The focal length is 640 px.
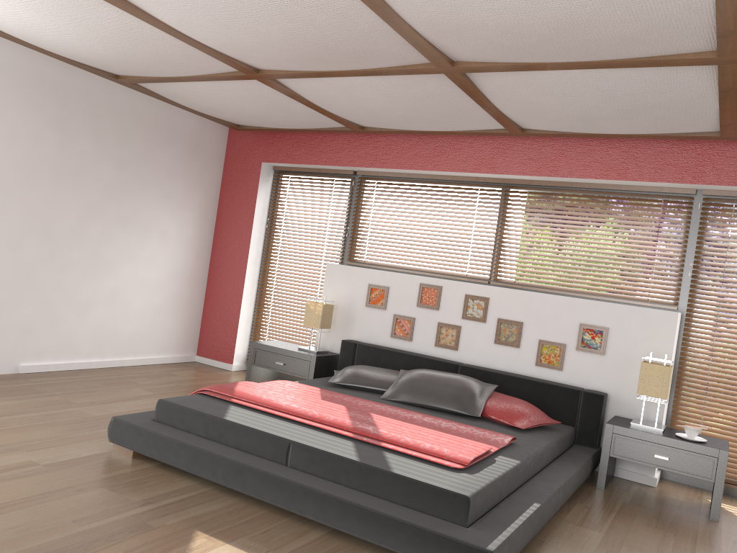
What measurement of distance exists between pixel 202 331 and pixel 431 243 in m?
2.63

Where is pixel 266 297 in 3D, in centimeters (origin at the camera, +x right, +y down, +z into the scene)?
(-103, 21, 644)

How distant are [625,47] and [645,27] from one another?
0.26 m

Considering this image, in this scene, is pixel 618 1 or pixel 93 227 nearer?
pixel 618 1

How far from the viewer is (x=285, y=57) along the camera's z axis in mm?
3737

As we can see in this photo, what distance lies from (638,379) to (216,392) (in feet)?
8.86

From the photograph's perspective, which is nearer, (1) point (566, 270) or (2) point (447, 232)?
(1) point (566, 270)

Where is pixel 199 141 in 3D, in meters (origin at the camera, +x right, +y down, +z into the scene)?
(-1.66, -1.33, 6.27)

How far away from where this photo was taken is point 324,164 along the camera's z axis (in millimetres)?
5989

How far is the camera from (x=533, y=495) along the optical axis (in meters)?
3.17

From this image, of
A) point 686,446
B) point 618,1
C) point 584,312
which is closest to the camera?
point 618,1

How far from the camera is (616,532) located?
11.0 ft

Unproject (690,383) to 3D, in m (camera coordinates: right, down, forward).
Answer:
(2.30, 0.76, 4.55)

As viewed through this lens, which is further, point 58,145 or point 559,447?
point 58,145

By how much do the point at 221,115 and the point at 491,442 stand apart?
12.1 feet

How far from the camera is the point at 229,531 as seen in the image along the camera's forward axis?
8.84 feet

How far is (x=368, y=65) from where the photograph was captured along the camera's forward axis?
12.2 feet

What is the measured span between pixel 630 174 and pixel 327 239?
2753 mm

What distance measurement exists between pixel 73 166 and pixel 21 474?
2926 millimetres

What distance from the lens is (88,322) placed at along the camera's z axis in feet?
17.9

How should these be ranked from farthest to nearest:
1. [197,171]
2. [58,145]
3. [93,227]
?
[197,171]
[93,227]
[58,145]

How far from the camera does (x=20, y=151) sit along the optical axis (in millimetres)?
4752

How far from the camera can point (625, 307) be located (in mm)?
4526
